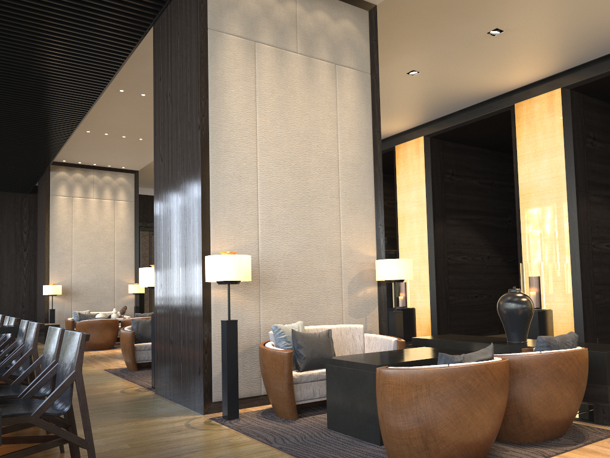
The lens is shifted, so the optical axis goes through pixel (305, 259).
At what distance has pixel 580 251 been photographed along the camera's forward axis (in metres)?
8.20

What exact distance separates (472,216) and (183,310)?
26.8ft

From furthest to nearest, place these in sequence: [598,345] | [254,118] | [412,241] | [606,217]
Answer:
[412,241]
[606,217]
[254,118]
[598,345]

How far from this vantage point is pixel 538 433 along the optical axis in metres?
3.35

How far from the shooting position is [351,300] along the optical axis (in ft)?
17.8

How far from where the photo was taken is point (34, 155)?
10747 millimetres

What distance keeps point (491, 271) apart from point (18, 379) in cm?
1018

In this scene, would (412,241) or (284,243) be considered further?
(412,241)

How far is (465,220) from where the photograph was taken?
1124cm

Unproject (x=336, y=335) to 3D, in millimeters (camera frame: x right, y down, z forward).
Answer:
(305, 718, 5042)

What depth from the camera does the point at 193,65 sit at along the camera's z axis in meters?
4.73

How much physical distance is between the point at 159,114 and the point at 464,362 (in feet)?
13.5

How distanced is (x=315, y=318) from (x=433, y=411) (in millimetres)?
2433

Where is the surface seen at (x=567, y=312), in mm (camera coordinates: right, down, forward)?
(4118, 823, 8276)

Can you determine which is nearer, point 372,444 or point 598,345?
point 372,444

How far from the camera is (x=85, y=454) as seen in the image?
11.1ft

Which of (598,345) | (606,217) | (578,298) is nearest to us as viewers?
(598,345)

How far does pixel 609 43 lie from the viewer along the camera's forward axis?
7.40 m

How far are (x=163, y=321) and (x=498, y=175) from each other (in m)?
9.25

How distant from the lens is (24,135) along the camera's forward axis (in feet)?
31.0

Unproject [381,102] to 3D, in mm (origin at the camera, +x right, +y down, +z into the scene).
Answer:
(1379, -2832, 9499)

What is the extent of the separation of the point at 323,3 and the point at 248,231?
2591mm

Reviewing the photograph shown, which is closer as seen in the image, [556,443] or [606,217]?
[556,443]
